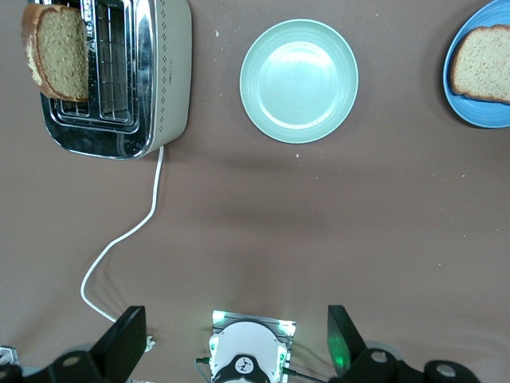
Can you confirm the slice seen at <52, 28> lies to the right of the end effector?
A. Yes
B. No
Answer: B
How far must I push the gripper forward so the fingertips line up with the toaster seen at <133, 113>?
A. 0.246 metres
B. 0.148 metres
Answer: A
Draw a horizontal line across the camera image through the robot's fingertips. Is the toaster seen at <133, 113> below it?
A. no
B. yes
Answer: A
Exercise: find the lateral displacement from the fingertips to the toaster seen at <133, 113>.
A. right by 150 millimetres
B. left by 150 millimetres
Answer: B
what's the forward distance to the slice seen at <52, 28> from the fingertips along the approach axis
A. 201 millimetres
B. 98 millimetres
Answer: A
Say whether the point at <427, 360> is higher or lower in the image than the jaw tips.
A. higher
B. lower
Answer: B
